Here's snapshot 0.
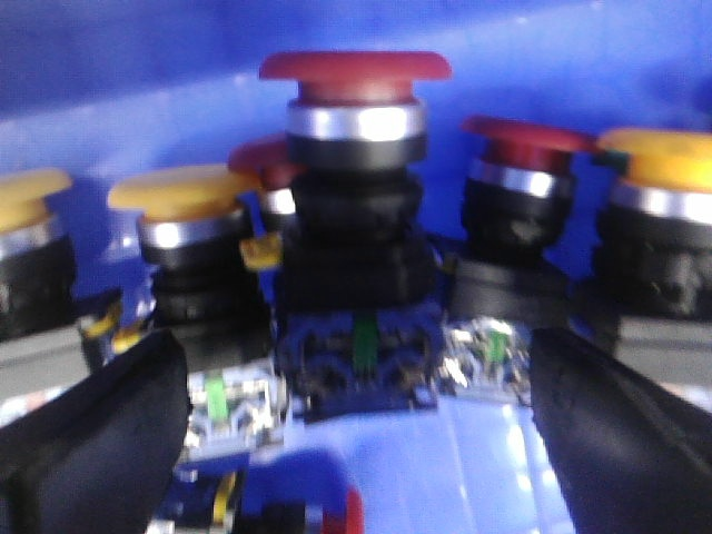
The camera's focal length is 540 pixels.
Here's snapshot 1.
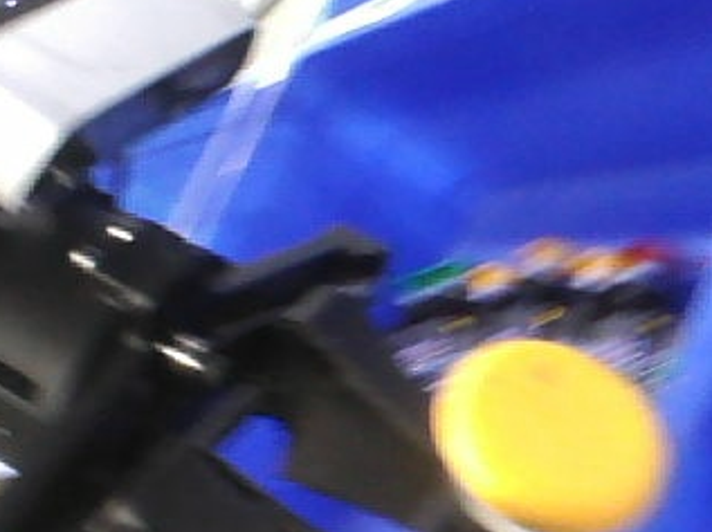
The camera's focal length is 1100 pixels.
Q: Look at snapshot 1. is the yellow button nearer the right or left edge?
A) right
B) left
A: A
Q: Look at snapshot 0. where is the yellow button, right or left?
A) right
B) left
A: B
